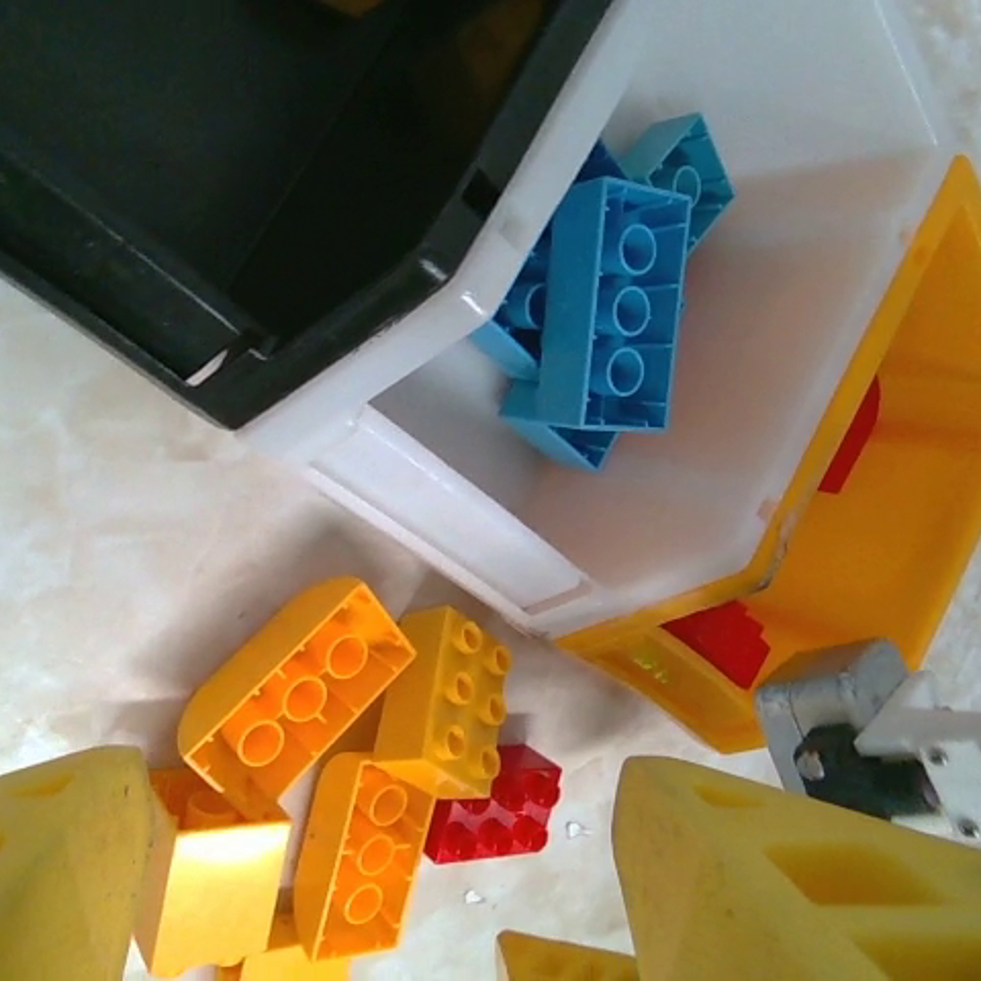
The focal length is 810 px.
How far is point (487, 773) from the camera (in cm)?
23.1
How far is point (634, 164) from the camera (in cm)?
23.9
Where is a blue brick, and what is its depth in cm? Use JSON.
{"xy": [675, 158], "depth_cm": 24.3}
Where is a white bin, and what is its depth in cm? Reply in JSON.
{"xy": [812, 92], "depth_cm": 23.2}
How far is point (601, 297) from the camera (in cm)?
21.5
